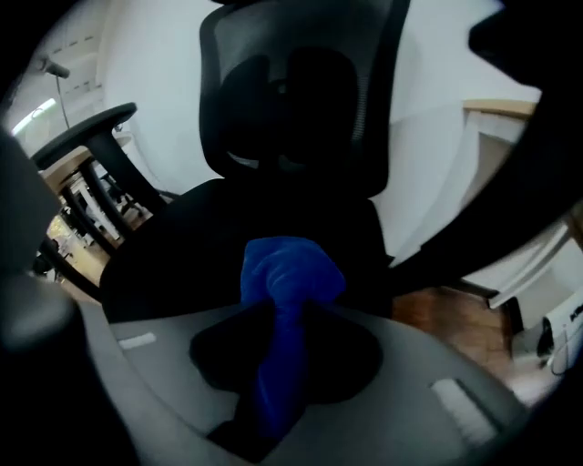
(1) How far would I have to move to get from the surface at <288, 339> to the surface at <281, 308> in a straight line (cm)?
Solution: 2.5
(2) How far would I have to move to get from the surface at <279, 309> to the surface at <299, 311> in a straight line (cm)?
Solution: 1.5
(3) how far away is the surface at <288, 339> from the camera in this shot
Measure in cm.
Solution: 8.8
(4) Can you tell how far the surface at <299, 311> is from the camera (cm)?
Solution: 9.6
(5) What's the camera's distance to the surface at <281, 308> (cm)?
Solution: 9.6
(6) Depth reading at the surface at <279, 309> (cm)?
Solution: 9.6
